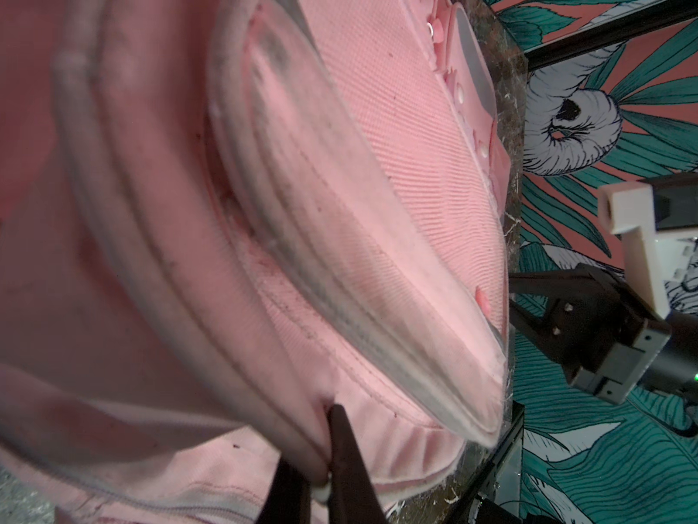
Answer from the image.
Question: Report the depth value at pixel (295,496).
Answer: 2.4 in

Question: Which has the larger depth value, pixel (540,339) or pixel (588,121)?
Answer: pixel (588,121)

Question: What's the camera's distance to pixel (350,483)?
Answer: 2.6 in

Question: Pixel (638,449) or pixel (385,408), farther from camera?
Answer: pixel (638,449)

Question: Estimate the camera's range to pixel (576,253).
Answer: 26.1 in

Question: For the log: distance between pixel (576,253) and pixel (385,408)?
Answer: 27.7 in

